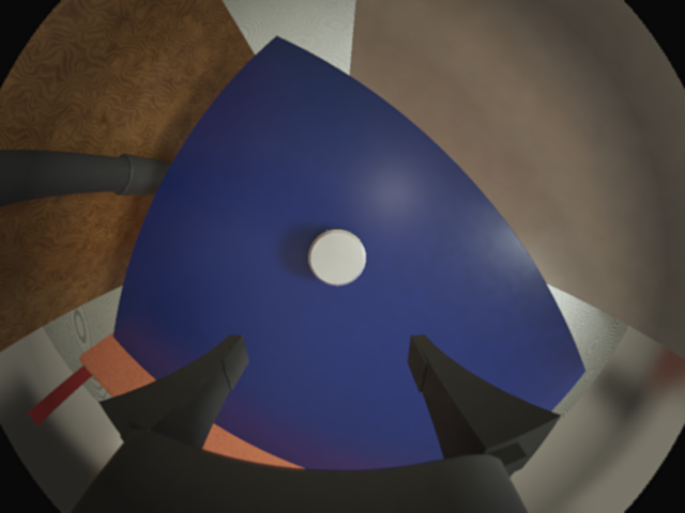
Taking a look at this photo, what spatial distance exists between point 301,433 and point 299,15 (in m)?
2.114

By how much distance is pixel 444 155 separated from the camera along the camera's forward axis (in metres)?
0.346

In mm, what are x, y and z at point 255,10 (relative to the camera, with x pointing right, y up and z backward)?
(-616, 1743, -930)

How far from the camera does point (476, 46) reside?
286 millimetres

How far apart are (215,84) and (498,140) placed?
78.1 cm

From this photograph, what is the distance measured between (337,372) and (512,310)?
392mm

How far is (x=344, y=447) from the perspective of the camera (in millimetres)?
491

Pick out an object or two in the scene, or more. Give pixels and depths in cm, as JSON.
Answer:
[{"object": "can", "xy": [336, 257], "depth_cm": 34.4}]

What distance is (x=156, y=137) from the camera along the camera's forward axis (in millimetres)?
393

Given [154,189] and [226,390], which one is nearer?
[226,390]

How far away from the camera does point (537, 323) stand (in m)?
0.422

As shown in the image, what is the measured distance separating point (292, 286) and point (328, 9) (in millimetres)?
1799

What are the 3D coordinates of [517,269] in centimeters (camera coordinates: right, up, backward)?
(35.6, -2.7, -39.1)

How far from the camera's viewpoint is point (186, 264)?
0.379 m

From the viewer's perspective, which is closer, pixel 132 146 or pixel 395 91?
pixel 132 146

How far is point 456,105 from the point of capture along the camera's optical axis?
1.709 ft

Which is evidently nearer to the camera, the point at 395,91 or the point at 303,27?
the point at 395,91

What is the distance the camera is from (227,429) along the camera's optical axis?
0.479 meters
